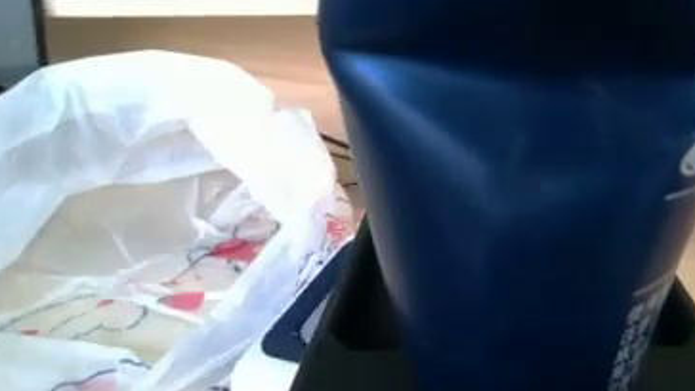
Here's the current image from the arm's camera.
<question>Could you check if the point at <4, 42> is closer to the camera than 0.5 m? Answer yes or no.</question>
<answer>no</answer>
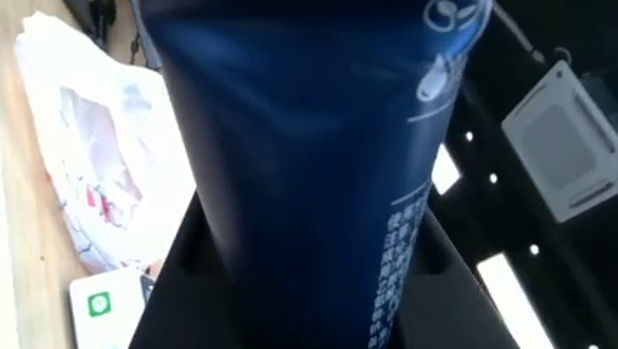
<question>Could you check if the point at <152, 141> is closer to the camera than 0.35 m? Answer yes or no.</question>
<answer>no</answer>
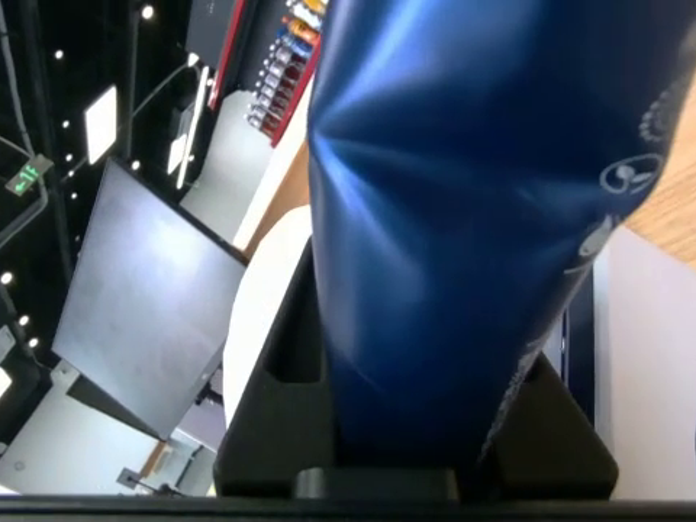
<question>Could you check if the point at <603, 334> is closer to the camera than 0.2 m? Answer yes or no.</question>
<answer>yes</answer>
